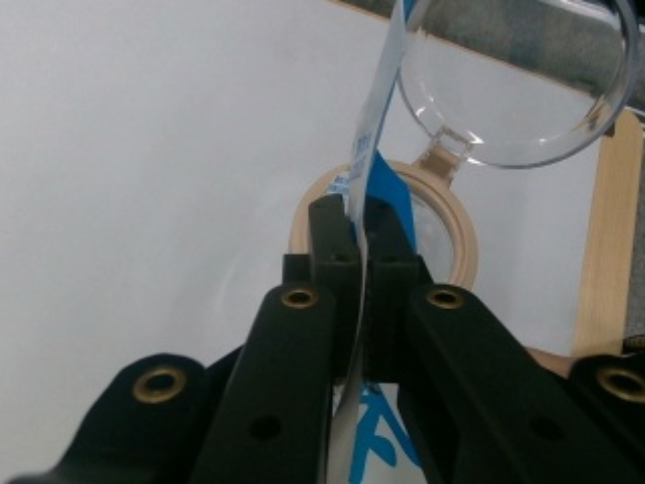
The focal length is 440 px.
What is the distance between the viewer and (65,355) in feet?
0.785

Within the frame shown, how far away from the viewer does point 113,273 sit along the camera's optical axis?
259 mm

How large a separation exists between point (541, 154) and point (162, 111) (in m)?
0.243

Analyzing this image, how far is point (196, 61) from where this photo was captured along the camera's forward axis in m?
0.321

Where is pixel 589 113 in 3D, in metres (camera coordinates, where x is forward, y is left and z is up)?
(0.153, -0.093, 0.045)

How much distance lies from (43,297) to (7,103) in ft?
0.465

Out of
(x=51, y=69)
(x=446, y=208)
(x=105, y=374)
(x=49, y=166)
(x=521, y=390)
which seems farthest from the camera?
(x=51, y=69)

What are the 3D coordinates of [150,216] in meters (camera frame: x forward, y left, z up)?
(0.274, 0.108, 0.016)

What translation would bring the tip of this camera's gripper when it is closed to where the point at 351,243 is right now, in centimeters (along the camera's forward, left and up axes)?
(-1.7, 0.3, 0.2)

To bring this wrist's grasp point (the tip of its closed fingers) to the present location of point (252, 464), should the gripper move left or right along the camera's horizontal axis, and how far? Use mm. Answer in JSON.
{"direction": "left", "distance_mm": 16}

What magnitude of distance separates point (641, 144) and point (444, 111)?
0.912 feet

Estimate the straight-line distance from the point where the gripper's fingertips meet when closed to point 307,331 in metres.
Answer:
0.046

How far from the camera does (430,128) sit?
0.186m

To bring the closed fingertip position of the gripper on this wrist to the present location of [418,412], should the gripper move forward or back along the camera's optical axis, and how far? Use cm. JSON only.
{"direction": "back", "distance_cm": 3.4}

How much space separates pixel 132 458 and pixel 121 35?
1.148 feet

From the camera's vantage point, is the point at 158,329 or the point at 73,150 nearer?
the point at 158,329

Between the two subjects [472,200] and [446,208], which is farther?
[472,200]

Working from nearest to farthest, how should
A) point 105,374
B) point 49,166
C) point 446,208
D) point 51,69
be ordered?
point 446,208, point 105,374, point 49,166, point 51,69

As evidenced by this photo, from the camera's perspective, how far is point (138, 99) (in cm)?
30.3

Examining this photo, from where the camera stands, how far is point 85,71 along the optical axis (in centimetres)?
30.7

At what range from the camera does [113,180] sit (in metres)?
0.280

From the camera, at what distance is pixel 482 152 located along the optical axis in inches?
7.18

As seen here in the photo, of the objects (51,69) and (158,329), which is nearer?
(158,329)

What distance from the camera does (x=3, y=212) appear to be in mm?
264

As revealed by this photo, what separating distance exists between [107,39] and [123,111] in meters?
0.067

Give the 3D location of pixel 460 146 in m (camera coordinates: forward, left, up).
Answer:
(0.186, -0.059, 0.041)
